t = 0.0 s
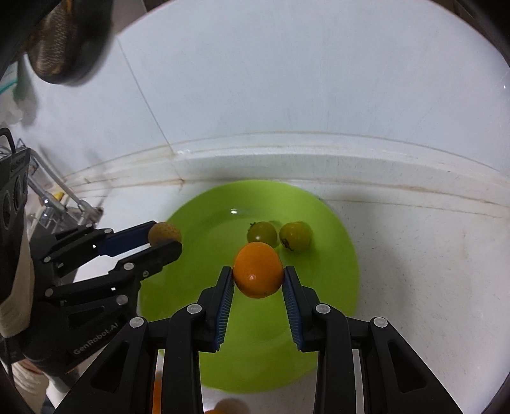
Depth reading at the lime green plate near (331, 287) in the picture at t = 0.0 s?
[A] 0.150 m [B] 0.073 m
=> A
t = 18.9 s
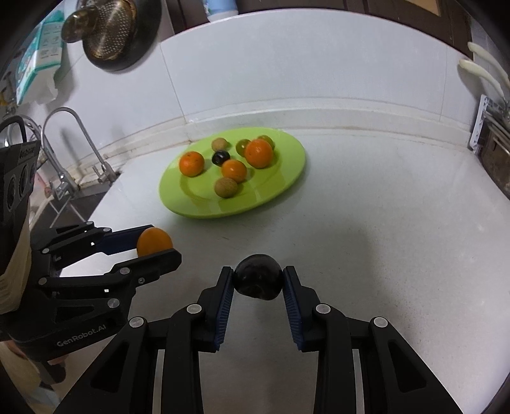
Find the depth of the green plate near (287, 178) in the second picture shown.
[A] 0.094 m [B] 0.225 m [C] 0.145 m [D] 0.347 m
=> B
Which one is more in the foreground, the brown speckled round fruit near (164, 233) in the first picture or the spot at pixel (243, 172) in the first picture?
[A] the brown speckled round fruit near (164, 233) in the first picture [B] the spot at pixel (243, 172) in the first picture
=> A
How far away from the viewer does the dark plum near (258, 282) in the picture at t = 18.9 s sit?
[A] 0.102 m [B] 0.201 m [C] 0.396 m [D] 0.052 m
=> A
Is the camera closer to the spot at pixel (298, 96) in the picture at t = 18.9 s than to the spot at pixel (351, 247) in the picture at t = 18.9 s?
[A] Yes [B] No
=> B
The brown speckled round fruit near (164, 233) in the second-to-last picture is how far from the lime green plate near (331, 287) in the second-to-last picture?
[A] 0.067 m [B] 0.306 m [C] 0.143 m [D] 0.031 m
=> C
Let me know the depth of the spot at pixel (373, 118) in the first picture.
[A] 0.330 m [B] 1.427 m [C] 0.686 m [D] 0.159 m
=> D
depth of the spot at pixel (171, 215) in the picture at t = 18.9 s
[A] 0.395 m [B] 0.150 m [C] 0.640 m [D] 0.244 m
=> D
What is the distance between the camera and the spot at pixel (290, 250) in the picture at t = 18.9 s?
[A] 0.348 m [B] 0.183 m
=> B
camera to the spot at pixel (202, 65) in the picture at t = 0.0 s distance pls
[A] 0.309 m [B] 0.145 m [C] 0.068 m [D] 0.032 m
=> B
